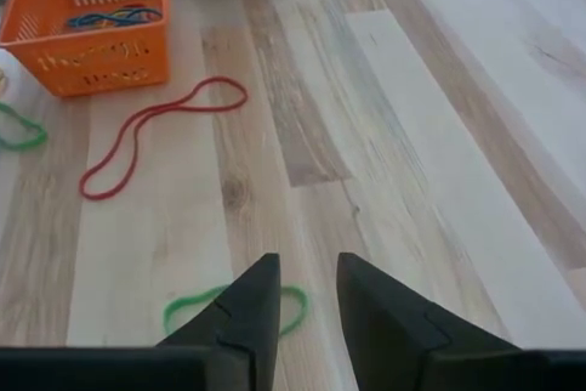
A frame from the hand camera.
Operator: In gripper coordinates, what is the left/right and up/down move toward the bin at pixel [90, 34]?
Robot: left: 12.9cm, then up: 6.8cm
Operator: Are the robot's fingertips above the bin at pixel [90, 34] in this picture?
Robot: no
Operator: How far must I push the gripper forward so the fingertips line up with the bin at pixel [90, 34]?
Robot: 17.8cm
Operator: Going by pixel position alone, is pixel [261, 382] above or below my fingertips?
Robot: below
